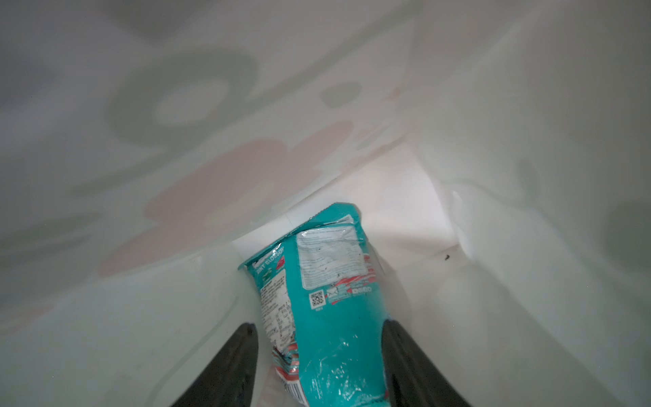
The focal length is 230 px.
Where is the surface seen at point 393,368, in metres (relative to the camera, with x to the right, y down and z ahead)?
(0.028, 0.057, 0.084)

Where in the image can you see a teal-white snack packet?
(328, 282)

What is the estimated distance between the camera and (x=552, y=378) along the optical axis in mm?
146

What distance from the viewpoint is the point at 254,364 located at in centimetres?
9.2

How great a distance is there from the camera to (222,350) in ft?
0.250

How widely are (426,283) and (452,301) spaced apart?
0.023m

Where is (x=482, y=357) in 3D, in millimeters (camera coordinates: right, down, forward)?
(119, 106, 166)

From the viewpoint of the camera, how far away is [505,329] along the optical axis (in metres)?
0.167

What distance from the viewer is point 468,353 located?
0.559 ft

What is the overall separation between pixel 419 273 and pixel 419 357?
0.503 ft

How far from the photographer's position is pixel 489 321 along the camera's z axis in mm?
173

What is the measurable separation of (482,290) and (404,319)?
67mm

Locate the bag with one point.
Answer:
(388,197)

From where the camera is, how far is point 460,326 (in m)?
0.180

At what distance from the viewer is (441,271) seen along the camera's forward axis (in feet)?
0.669
